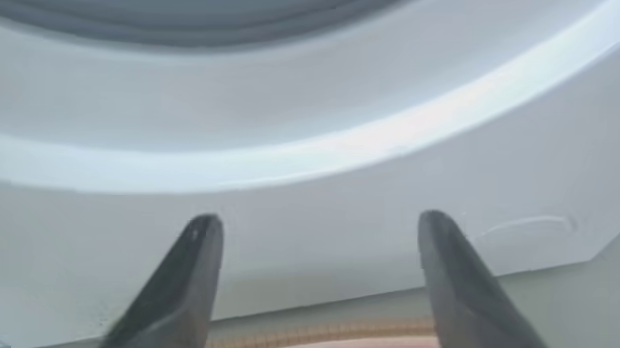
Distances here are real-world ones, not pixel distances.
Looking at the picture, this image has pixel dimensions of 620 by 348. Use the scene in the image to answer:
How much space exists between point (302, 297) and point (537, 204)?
0.677 feet

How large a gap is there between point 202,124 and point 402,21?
11.3cm

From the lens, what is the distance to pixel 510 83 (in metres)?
0.259

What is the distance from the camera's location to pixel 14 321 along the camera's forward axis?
384 mm

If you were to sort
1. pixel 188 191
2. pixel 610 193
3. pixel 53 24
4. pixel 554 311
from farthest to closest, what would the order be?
pixel 554 311 > pixel 610 193 > pixel 188 191 > pixel 53 24

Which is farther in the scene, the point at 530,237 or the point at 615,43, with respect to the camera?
the point at 530,237

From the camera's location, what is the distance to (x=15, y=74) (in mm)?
228

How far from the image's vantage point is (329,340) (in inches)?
12.51

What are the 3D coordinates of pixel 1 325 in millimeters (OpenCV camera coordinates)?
(-238, 117, 387)

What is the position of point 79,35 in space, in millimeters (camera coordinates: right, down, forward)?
(-96, -58, 216)

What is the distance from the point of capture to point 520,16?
23.9cm

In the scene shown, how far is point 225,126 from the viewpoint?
27.0 centimetres

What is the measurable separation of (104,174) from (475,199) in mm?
229

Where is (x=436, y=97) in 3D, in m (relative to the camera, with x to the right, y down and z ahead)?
(0.068, -0.041, 0.271)

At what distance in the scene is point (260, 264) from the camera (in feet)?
1.200

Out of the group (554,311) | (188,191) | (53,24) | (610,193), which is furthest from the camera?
(554,311)

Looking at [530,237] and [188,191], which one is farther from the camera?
[530,237]

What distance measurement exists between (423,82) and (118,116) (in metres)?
0.157

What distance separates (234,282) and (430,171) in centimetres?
17.5

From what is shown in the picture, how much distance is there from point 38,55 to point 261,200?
134mm

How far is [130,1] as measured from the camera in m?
0.208

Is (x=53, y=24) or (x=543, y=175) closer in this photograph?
(x=53, y=24)

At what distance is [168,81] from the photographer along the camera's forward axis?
24.3 centimetres
